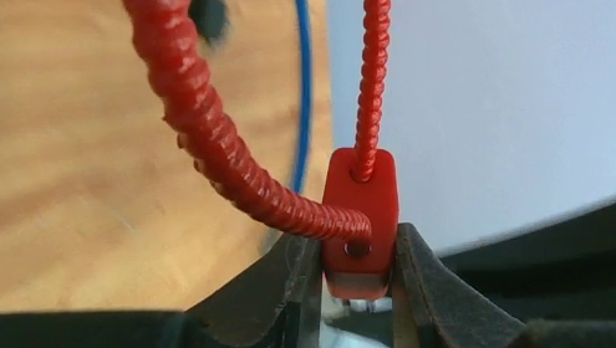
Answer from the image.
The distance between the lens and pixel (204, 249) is 43 cm.
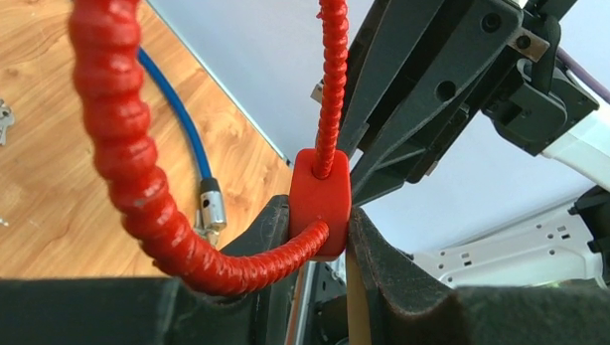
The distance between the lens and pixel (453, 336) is 4 cm.
